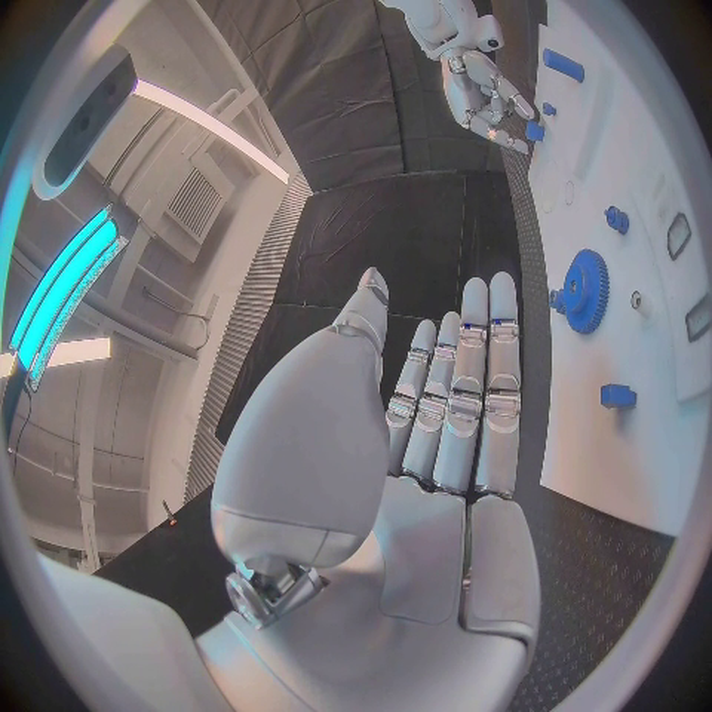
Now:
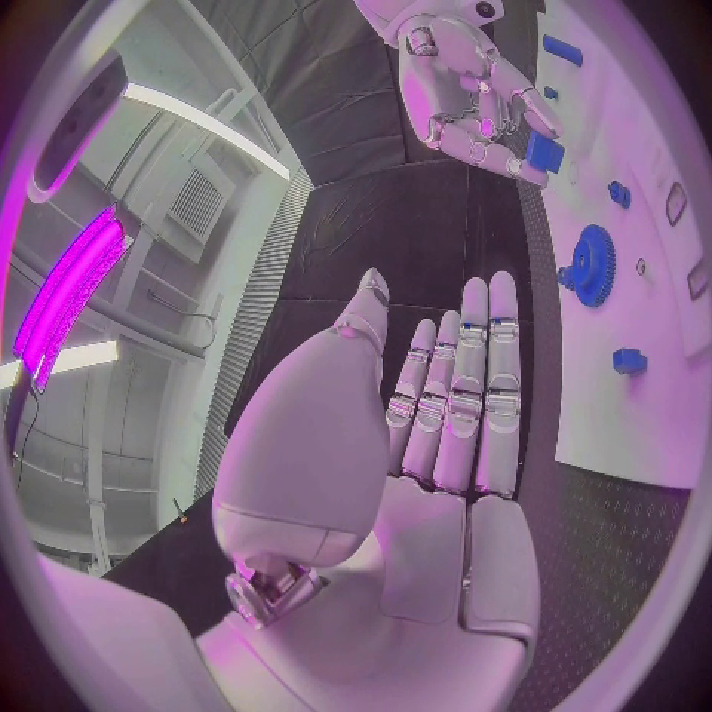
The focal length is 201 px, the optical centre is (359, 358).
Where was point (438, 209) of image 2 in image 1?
[434, 220]
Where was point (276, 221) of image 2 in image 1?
[273, 224]
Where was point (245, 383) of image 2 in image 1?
[238, 386]
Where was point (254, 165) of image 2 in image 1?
[253, 167]
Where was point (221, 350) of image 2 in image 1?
[215, 352]
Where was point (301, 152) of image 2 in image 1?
[301, 156]
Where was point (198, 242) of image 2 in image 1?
[194, 241]
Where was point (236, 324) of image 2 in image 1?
[230, 326]
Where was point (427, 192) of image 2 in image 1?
[424, 202]
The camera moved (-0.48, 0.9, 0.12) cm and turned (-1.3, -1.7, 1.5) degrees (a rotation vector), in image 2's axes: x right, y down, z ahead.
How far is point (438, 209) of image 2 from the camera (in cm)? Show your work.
Same point in image 1: (434, 220)
Lens distortion: too large to triangulate
Depth ≈ 81.3 cm
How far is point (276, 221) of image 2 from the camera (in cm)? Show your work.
Same point in image 1: (273, 224)
Lens distortion: too large to triangulate
Depth ≈ 141.6 cm
